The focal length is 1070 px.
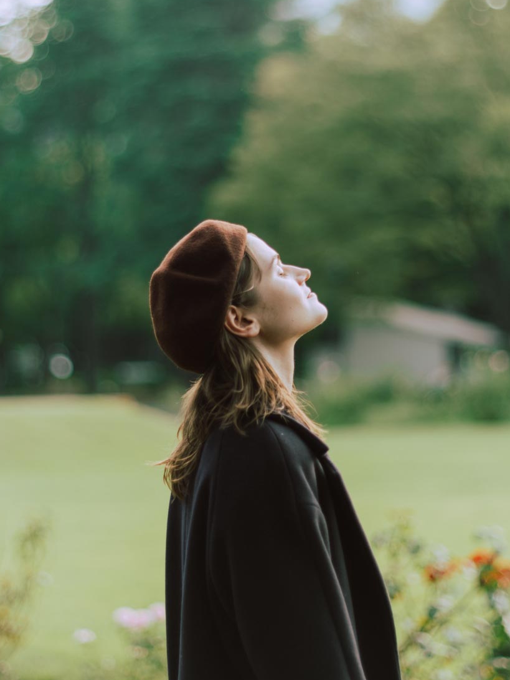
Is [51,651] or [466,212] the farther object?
[466,212]

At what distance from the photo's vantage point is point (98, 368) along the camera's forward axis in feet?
169

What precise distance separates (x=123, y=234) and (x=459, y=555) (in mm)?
34875

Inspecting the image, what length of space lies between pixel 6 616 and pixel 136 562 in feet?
18.7

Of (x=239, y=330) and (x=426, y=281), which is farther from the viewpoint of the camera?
(x=426, y=281)

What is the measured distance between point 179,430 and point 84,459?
1906 cm

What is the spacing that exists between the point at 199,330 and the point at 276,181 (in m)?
34.3

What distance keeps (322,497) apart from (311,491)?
0.23 feet

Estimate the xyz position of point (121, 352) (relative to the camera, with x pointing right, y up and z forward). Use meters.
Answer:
(-7.02, -0.67, 56.20)

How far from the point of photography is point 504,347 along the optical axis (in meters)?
37.9

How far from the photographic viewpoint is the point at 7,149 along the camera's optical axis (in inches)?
1763

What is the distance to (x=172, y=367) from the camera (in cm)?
4267

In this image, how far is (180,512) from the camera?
6.84 feet

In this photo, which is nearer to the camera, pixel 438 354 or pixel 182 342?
pixel 182 342

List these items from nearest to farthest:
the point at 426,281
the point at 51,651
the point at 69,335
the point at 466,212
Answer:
1. the point at 51,651
2. the point at 466,212
3. the point at 426,281
4. the point at 69,335

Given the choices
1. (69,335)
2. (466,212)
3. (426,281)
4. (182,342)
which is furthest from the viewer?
(69,335)

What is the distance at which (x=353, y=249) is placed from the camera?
111 feet

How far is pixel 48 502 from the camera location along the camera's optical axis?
15.9m

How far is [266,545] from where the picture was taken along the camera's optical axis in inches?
68.2

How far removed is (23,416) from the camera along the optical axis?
23.1 meters

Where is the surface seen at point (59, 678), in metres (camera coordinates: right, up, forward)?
(-1.25, -2.17, 6.85)

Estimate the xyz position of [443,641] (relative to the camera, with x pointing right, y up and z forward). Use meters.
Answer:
(0.88, -1.41, 4.99)

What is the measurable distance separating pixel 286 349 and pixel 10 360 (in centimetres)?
5411
